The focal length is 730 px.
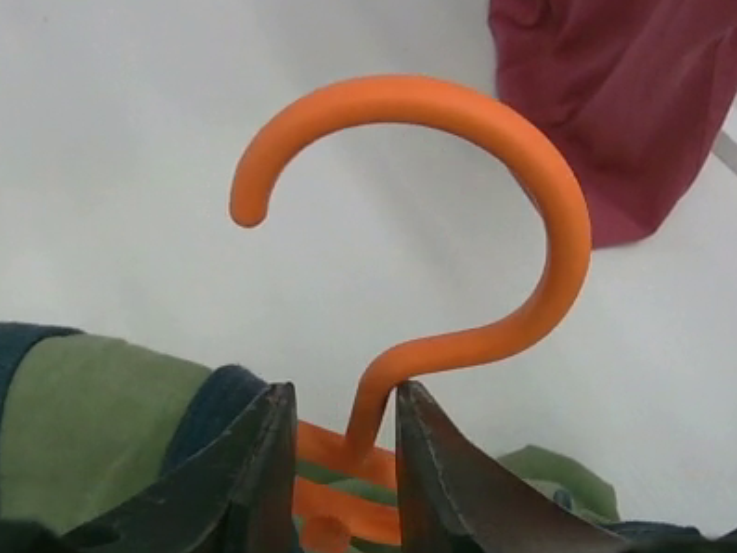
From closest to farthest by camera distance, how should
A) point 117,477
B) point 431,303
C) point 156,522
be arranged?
point 156,522
point 117,477
point 431,303

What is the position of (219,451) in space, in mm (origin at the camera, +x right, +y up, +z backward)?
(-21, -25, -102)

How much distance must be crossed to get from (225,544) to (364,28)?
1.933ft

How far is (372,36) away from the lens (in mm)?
608

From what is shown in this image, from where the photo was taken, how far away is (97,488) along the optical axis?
159mm

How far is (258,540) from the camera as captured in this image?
3.35 inches

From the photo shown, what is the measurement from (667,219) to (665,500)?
21.4 cm

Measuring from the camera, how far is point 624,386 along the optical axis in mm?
462

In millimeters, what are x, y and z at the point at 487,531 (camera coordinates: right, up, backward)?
(12, -26, -74)

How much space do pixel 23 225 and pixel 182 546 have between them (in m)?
0.456

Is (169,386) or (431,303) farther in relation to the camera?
(431,303)

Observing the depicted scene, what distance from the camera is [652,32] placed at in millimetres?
434

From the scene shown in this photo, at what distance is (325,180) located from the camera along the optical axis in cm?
52.0

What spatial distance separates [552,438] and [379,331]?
0.123 m

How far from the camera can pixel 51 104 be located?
0.524 m

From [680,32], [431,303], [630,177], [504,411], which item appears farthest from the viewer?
[630,177]

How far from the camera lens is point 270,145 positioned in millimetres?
111

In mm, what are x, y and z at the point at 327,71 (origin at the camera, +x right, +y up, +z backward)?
(-33, 162, -580)

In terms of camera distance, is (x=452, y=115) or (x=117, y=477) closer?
(x=452, y=115)

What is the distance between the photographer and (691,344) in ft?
1.595

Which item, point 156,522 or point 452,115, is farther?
point 452,115

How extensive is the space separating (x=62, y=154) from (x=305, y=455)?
41.8cm

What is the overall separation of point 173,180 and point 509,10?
32.3 centimetres
